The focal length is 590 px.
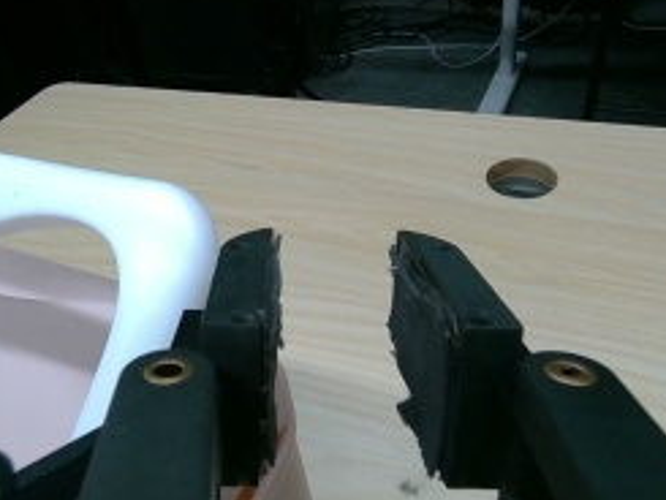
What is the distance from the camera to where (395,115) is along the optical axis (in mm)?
531

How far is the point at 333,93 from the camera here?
5.957ft

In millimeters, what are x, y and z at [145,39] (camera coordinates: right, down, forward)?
(-542, -608, 1654)

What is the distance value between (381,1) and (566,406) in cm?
235.6

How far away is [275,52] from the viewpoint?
1697 mm

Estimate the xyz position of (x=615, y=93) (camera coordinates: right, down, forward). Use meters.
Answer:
(0.747, -0.417, 1.624)

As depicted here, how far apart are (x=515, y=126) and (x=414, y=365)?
17.34 inches

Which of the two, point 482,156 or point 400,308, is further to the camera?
point 482,156

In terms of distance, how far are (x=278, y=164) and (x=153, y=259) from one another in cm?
39.2

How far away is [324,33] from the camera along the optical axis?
192.4cm

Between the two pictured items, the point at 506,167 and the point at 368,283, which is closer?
the point at 368,283

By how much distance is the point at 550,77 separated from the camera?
1.720 m

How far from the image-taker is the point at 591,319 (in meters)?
0.345

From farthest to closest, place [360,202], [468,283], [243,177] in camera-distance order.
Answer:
1. [243,177]
2. [360,202]
3. [468,283]

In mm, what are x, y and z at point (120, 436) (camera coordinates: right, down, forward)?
(-21, 18, 57)

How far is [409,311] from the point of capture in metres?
0.094

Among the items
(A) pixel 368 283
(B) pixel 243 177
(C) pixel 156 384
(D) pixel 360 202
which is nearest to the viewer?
(C) pixel 156 384

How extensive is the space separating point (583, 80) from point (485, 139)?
1389 millimetres

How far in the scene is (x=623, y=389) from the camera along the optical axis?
0.224 feet

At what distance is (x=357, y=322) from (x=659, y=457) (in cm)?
30.6

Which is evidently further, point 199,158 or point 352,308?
point 199,158

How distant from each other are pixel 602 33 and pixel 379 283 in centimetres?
100.0

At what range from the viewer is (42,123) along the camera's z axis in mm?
605
